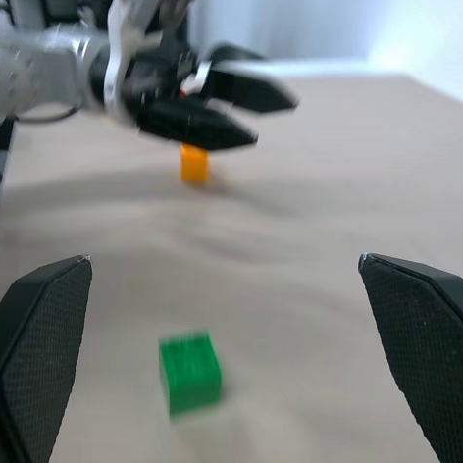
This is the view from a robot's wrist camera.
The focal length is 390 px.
the green cube at <189, 373> grip opening (centimeters) ... 3.2
depth of the yellow-orange cube at <194, 163> (centimeters) ... 41.2
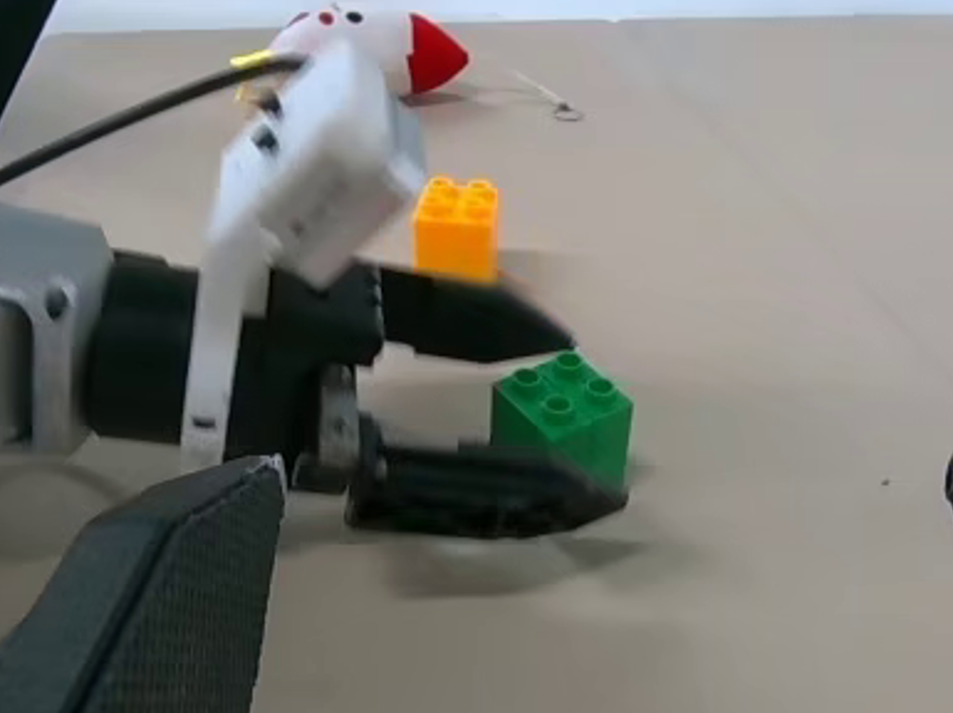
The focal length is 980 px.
depth of the yellow-orange cube at <456, 224> (centimeters) ... 36.2
